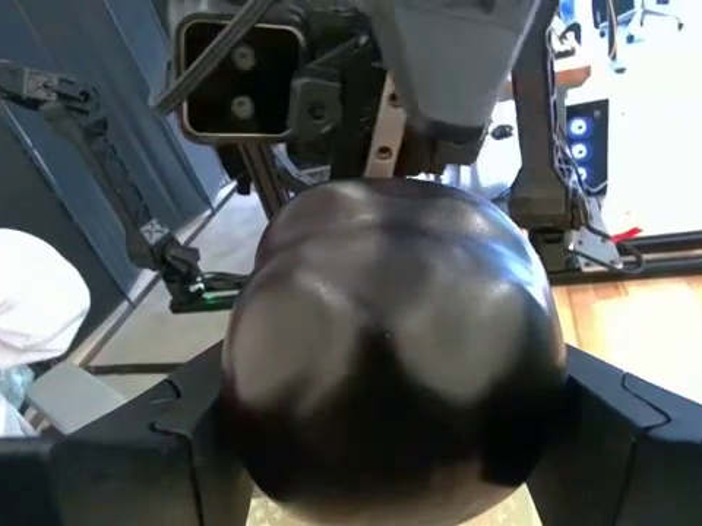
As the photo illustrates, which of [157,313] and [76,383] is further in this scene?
[157,313]

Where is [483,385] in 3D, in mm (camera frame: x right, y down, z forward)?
(16, 15, 57)

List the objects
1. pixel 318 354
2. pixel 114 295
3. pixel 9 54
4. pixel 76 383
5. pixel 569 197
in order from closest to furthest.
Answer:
pixel 318 354
pixel 569 197
pixel 76 383
pixel 9 54
pixel 114 295

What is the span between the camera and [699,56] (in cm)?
355.6

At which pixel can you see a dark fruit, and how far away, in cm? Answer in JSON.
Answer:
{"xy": [391, 344], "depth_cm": 5.5}

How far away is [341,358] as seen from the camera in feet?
0.18

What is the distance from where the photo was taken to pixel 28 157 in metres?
2.31

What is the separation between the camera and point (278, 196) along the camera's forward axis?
0.67 metres

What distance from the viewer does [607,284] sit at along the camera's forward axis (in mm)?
634

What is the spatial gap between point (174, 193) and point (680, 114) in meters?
3.29

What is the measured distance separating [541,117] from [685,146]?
2677 mm

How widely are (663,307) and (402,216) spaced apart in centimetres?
63.3

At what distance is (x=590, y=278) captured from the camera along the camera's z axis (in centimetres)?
64.3

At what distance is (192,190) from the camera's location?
3.38 meters

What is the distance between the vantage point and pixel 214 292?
85.8 cm

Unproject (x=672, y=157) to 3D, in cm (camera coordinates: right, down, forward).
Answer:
(172.8, -57.1, 255.7)

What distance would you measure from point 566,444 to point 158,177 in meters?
3.36

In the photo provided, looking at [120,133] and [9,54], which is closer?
[9,54]
